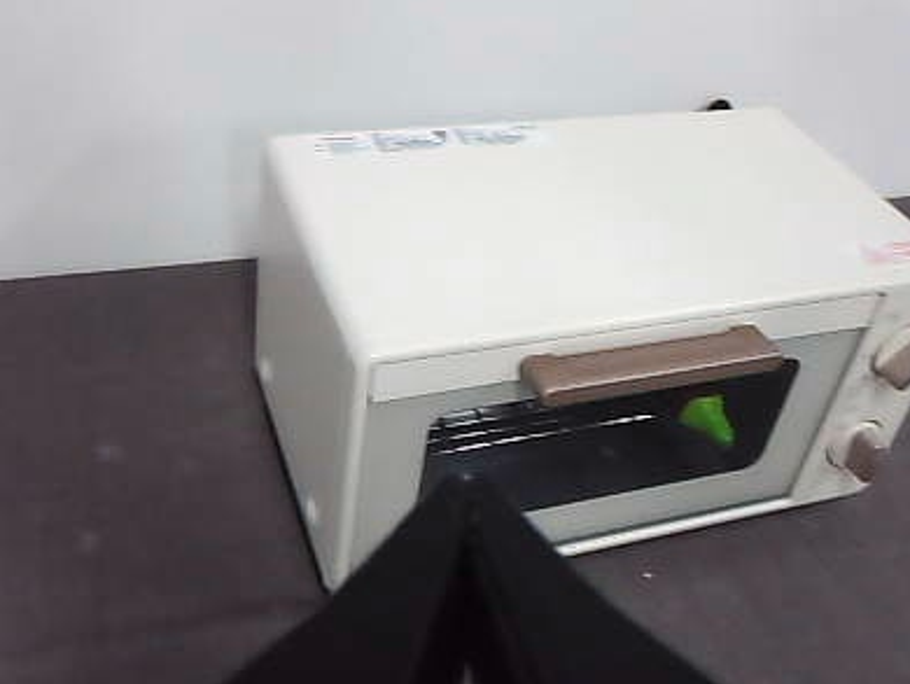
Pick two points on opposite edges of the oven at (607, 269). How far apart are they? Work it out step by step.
Physical span ≈ 26.4 cm
Edges: (583, 119), (650, 537)
Span in the image = √((650 − 583)² + (537 − 119)²) = 423 px
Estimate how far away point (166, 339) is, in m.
0.780
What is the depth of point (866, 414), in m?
0.642
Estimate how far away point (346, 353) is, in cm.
48.6
